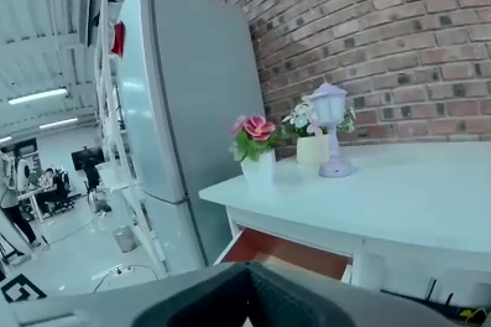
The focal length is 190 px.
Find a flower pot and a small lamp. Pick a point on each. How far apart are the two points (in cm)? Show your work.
Flower pot: pixel (260, 171), depth ≈ 37.9 cm
Small lamp: pixel (328, 102), depth ≈ 33.1 cm
Offset in the image plane ≈ 18.5 cm
Depth offset = 37.9 - 33.1 = 4.8 cm
Straight-line distance = sqrt(offset in the image plane^2 + depth offset^2) = sqrt(18.5^2 + 4.8^2) = 19.1 cm
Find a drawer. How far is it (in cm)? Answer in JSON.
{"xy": [251, 244], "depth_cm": 48.6}
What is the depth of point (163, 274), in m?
1.063
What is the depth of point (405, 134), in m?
0.558
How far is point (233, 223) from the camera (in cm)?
47.4
